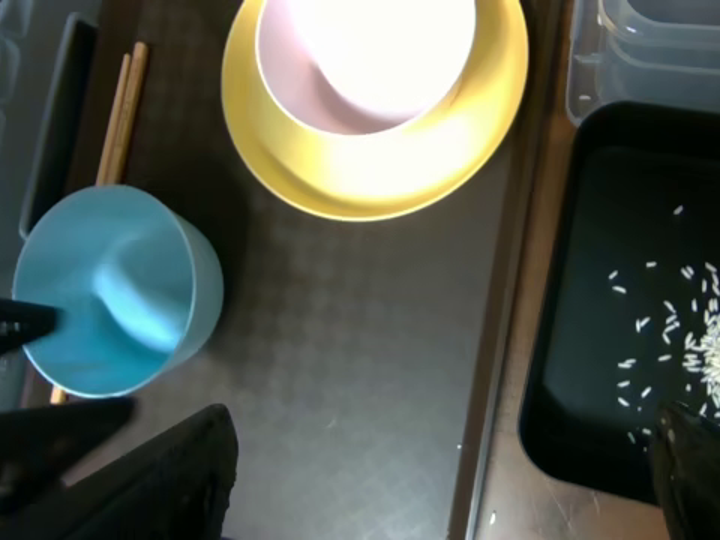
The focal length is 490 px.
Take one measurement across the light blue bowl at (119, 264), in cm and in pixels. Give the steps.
True size ~ 11.7 cm
Edges: (60, 201), (161, 371)
Apparent size = sqrt((161 - 60)**2 + (371 - 201)**2) = 198 px
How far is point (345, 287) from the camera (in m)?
0.297
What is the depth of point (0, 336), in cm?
23.9
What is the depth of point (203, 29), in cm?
32.6
